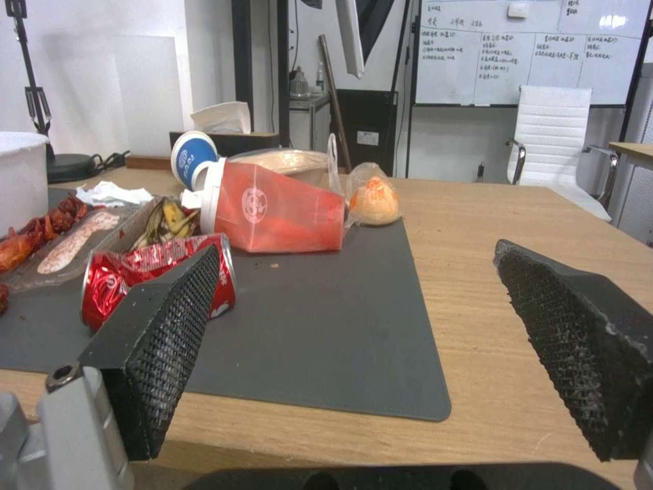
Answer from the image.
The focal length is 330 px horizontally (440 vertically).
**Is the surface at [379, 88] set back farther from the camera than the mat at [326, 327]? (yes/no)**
yes

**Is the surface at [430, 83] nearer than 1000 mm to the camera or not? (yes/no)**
no

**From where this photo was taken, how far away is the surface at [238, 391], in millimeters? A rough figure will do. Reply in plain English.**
240 mm from the camera.

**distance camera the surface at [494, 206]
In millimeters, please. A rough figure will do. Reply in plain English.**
That's 620 mm.

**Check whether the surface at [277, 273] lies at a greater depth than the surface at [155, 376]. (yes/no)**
yes

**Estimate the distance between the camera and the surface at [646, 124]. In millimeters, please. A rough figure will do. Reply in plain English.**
Roughly 2173 mm.

